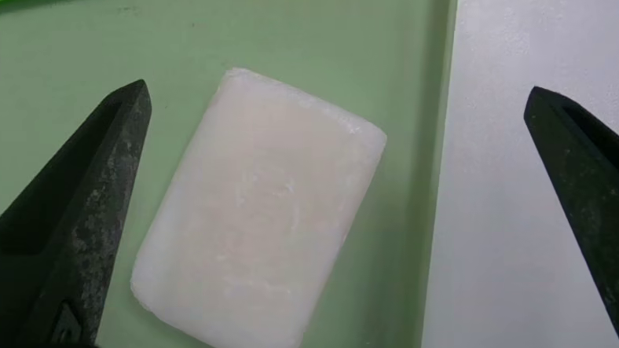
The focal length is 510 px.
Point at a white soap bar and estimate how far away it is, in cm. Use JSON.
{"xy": [238, 252], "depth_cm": 15.8}
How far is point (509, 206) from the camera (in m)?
0.186
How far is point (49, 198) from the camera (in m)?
0.083
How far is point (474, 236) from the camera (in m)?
0.185
